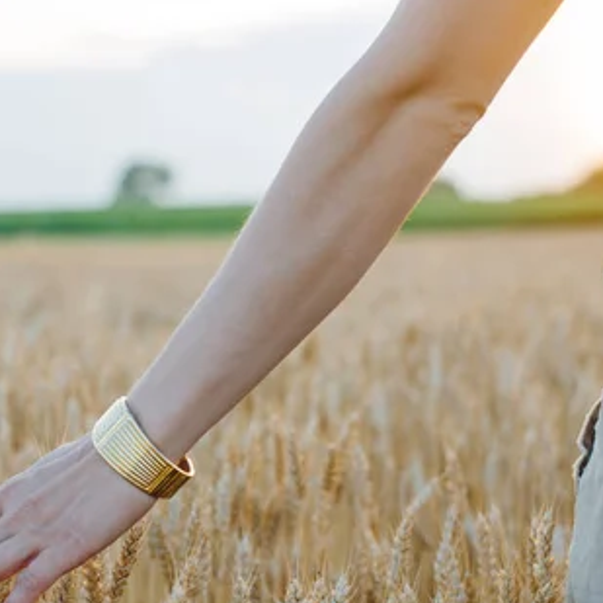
depth at the gold bracelet seen at <137, 453> - 110.4 centimetres
point <67, 469>–the gold bracelet seen at <137, 453> distance - 4.8 centimetres
depth to point <363, 174> - 106.1 centimetres
point <303, 186> distance to camera - 106.6 centimetres
viewer distance to point <365, 176> - 106.2 centimetres
point <365, 176> ↔ point <303, 186> distance - 3.6 centimetres
point <67, 469> z-depth - 112.2 centimetres
